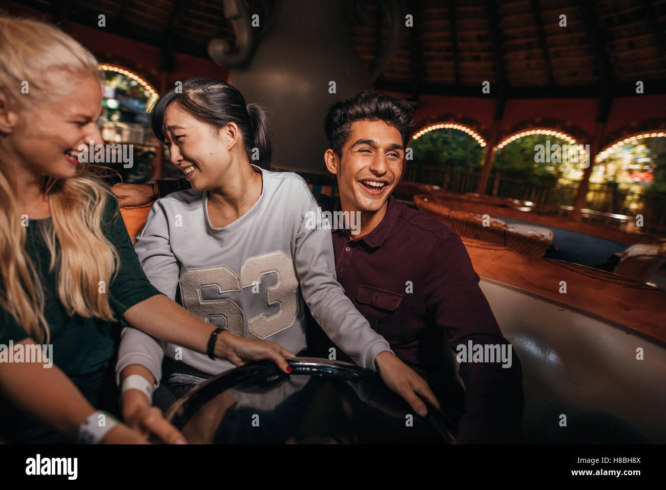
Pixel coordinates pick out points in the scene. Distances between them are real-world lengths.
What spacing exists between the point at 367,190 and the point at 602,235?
4642 mm

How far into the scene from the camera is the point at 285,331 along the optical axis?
0.94m

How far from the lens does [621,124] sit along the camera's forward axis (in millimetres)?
6000

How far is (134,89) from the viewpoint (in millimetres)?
6465

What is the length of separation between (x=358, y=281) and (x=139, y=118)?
7.17m

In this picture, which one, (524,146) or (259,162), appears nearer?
(259,162)

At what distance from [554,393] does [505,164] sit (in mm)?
8205

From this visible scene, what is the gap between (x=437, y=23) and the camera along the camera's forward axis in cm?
561

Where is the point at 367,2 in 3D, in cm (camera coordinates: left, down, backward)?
(-50, -354, -534)

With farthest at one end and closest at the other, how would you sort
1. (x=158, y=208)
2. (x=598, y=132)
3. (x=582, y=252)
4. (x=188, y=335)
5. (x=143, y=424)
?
(x=598, y=132), (x=582, y=252), (x=158, y=208), (x=188, y=335), (x=143, y=424)

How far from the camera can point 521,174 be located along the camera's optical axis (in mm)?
7965

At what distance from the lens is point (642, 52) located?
5.02 m

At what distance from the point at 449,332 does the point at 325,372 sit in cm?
31

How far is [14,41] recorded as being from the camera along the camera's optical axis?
1.67ft

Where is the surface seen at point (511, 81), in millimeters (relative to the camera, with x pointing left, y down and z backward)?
(-3233, -2973, -6629)

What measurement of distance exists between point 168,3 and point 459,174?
21.2 ft

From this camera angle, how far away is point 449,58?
6320 millimetres

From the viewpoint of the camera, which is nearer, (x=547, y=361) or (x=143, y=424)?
(x=143, y=424)

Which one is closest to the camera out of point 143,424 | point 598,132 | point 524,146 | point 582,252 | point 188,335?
point 143,424

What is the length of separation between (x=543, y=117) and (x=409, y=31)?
297 cm

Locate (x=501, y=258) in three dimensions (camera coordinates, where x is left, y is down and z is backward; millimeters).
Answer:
(-534, 41, -1158)

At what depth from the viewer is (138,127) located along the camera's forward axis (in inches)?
264
